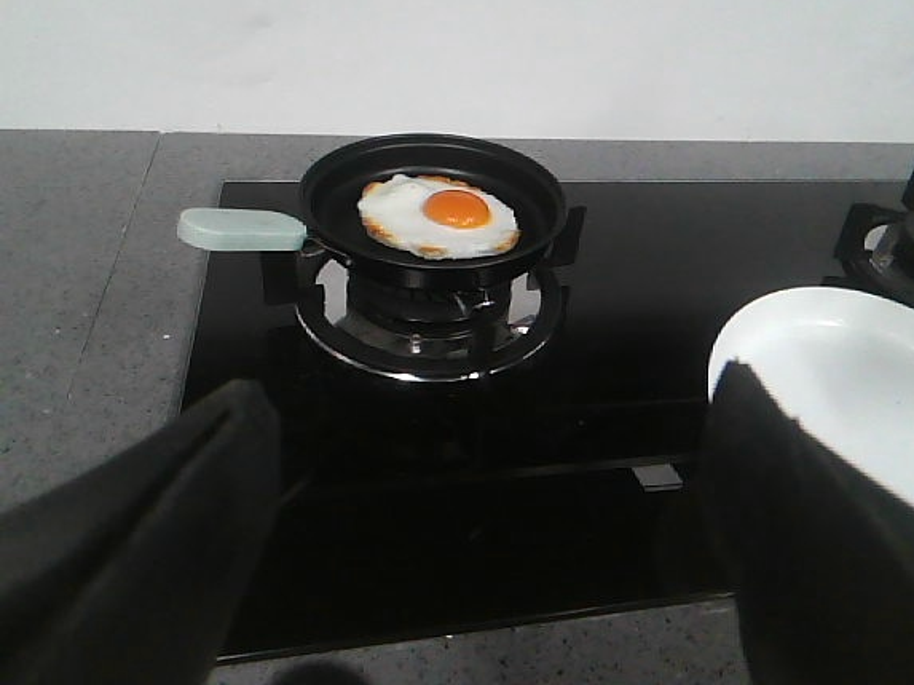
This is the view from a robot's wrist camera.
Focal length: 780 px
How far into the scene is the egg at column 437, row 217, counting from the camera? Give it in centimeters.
48.0 cm.
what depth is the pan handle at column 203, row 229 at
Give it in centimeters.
36.6 cm.
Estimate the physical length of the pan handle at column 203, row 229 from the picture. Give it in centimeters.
6.2 cm.
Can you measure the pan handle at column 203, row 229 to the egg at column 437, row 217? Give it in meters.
0.151 m.
